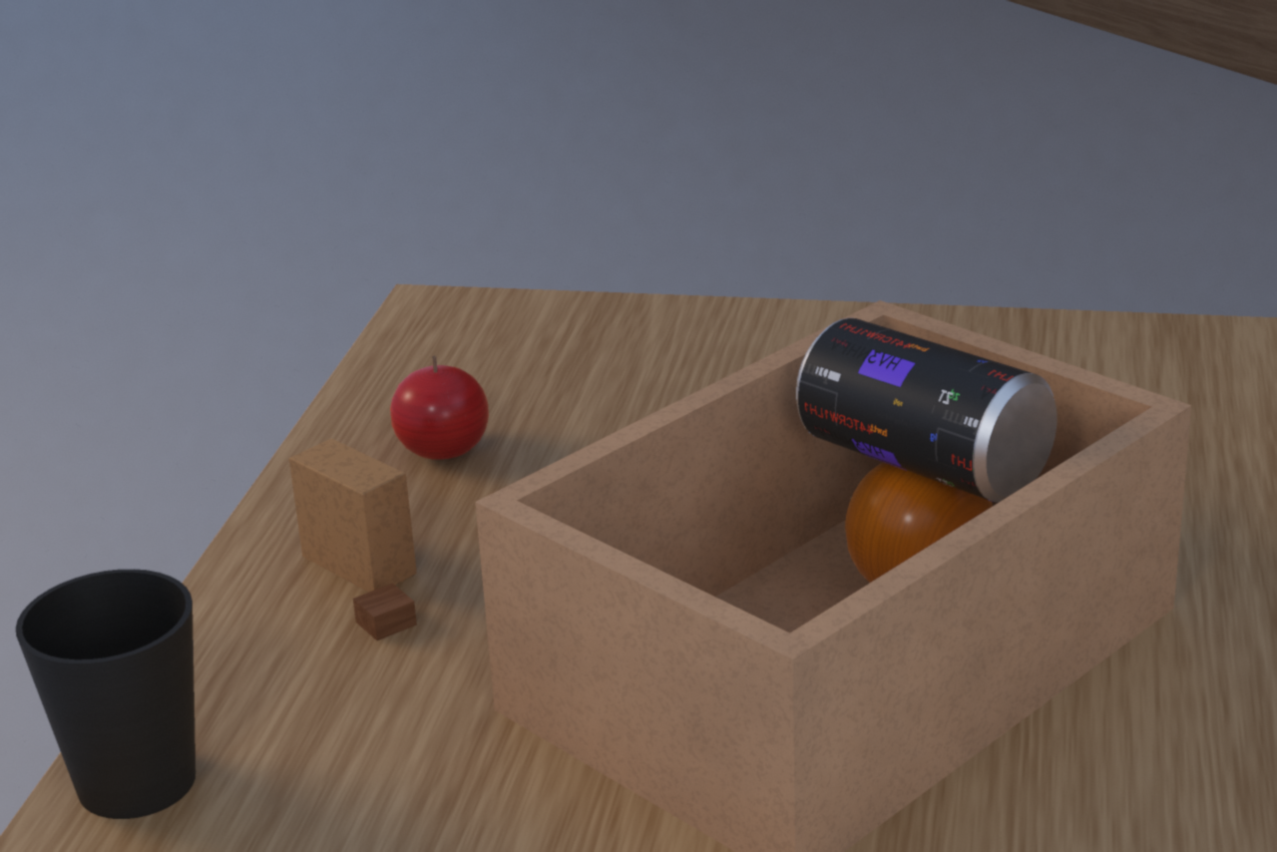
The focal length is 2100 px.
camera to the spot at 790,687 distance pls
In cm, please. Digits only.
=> 87.1
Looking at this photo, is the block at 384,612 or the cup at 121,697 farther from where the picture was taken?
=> block
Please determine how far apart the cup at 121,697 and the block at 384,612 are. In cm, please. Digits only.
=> 19.2
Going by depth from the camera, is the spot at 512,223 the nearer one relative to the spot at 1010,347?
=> No.
